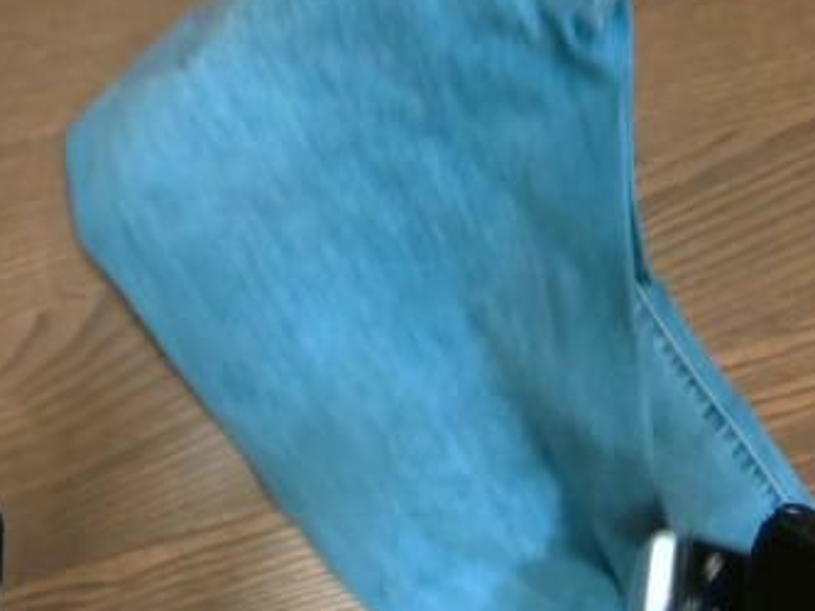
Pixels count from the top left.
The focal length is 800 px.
1. The jeans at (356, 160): how far in front of the fingers, along the direction the hand points? A rough figure will do.
about 314 millimetres
2. To grab the jeans, do I steer left or right?
left
